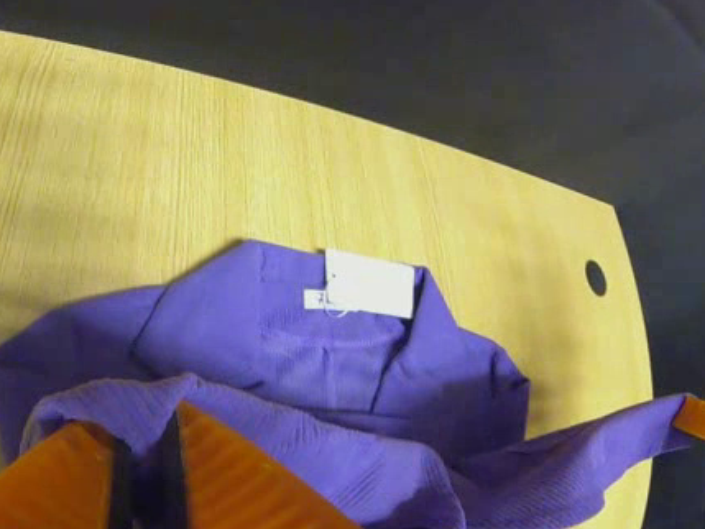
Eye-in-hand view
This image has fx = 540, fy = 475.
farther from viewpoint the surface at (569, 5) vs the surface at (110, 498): The surface at (569, 5).
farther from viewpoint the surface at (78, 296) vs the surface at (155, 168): The surface at (155, 168).
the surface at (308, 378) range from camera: 37.6 cm.
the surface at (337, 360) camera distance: 39.9 cm.
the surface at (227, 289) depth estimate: 36.2 cm.
